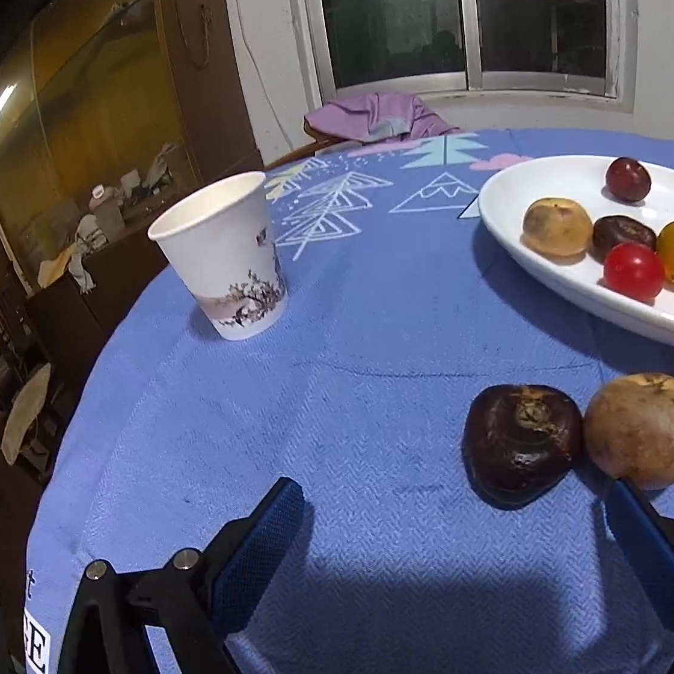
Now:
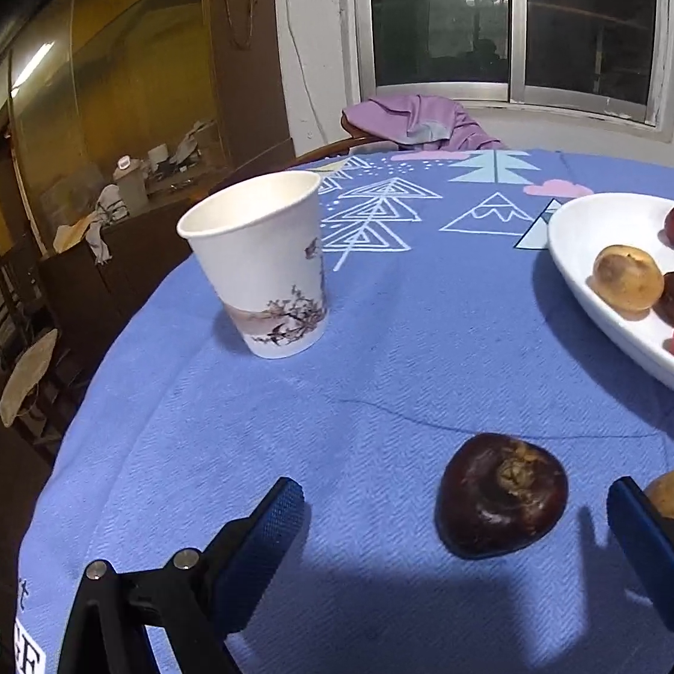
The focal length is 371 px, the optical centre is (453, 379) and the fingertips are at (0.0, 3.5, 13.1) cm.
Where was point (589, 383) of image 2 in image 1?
[524, 325]
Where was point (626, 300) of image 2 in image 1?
[554, 246]
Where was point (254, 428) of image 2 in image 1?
[224, 398]
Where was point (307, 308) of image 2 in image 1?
[264, 289]
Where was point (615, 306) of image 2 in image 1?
[545, 253]
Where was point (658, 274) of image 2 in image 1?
[585, 218]
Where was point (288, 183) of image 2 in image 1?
[238, 184]
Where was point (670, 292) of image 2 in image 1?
[601, 234]
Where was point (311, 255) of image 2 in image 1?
[262, 242]
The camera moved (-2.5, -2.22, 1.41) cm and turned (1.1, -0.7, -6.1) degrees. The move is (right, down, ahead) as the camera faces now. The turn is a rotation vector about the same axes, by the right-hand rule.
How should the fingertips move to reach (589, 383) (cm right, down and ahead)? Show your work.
Match in image 1: (524, 325)
Lens distortion: too large to triangulate
Depth by eye ≈ 17.0 cm
Right of the camera ≈ 6.5 cm
Down from the camera ≈ 0.2 cm
From the fingertips = (right, down, depth) - fingertips = (6.5, 0.2, 17.0) - (0.0, 3.5, 13.1) = (6.5, -3.3, 3.9) cm
Between the fingers? no
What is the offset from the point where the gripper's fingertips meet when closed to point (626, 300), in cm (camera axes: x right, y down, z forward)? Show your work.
Match in image 1: (554, 246)
Lens distortion: too large to triangulate
Depth by eye ≈ 17.6 cm
Right of the camera ≈ 9.0 cm
Down from the camera ≈ -4.1 cm
From the fingertips = (right, down, depth) - fingertips = (9.0, -4.1, 17.6) - (0.0, 3.5, 13.1) = (9.0, -7.6, 4.5) cm
Between the fingers? no
